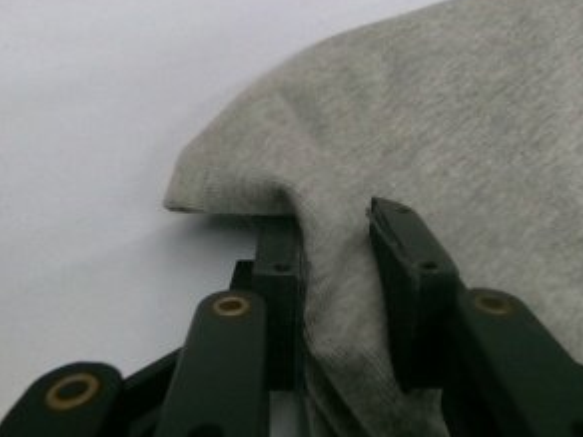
distance the fabric at (508,154) and point (522,102) roughly 1.5 cm
distance point (292,32) and point (98,222) roughly 8.7 cm
distance point (478,42) and point (288,266) roughly 8.1 cm
distance point (482,214) and point (228,34) roughly 9.9 cm
Could you estimate how far point (478,42) is from the camera? roughly 11.0 cm
How far does point (522,102) lie from the point of view of this shot? roughly 10.0 cm
